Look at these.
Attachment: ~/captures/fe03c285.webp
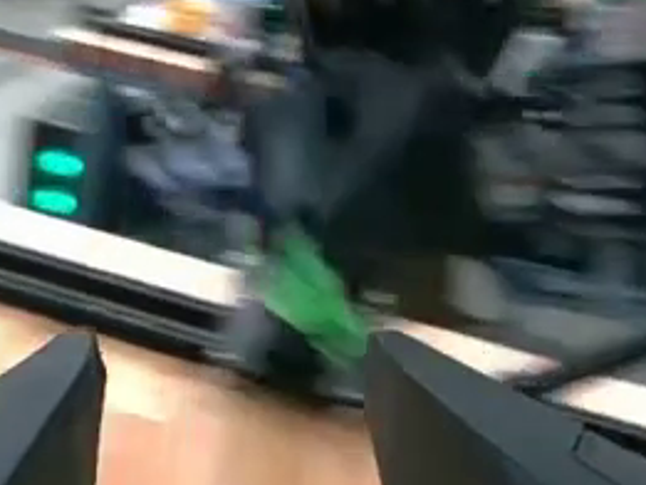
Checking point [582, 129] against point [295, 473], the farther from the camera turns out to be point [295, 473].
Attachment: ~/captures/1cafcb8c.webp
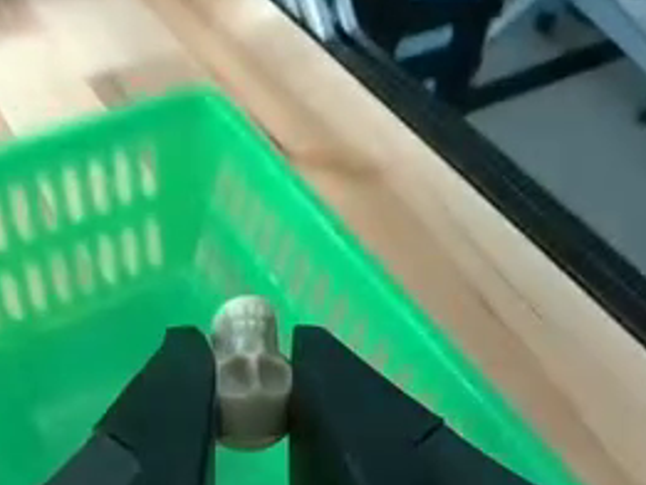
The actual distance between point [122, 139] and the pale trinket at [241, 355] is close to 0.110 m.
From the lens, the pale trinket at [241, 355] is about 0.104 m away.
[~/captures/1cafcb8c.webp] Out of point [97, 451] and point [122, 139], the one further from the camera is point [122, 139].
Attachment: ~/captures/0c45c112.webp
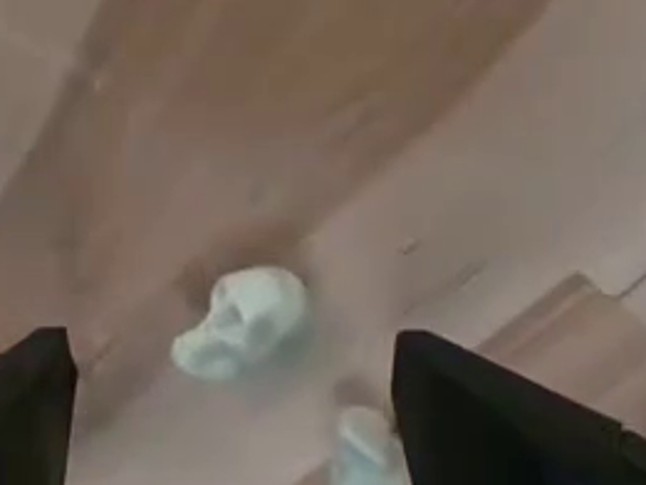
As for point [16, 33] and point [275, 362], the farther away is point [275, 362].
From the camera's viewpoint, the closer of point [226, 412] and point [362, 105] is point [362, 105].
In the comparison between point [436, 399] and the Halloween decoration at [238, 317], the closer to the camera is point [436, 399].
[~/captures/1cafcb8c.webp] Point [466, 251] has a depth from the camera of 0.266 m.
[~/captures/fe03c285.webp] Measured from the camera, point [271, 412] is 0.631 m away.
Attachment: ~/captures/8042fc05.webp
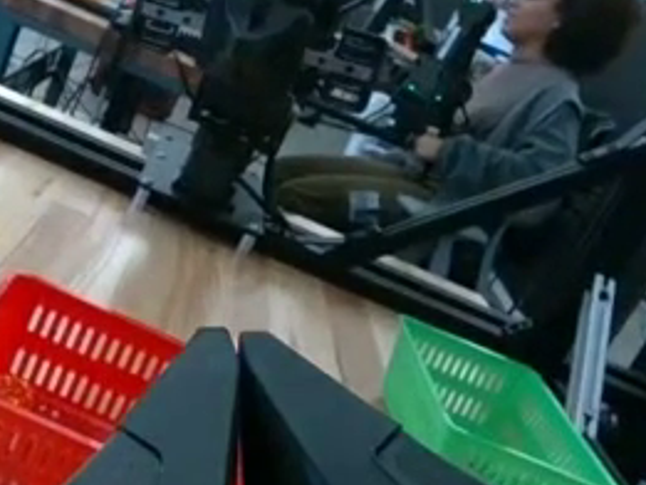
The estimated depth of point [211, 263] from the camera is 0.688 m.
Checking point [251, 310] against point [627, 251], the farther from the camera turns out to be point [627, 251].
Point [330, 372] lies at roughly 0.607 m from the camera.
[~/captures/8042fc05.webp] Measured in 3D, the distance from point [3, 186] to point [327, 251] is 0.312 m.
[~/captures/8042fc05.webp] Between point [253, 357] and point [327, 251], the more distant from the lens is point [327, 251].
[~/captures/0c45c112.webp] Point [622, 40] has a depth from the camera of 0.104 m.
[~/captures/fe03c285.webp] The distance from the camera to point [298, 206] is 0.218 m.
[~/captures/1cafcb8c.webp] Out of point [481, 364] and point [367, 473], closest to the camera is point [367, 473].
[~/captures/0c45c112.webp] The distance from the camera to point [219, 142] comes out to 0.104 m.
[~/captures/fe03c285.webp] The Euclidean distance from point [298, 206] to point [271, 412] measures 0.438 m.
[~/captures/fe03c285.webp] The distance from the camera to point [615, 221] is 0.277 m.
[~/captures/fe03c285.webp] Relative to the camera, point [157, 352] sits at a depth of 0.655 m.
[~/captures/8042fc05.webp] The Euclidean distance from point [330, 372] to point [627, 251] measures 0.343 m.
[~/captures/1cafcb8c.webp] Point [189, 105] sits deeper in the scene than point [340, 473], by 0.125 m.
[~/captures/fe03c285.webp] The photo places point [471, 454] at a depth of 0.082 m.
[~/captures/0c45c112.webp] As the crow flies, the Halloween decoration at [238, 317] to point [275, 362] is 0.011 m.
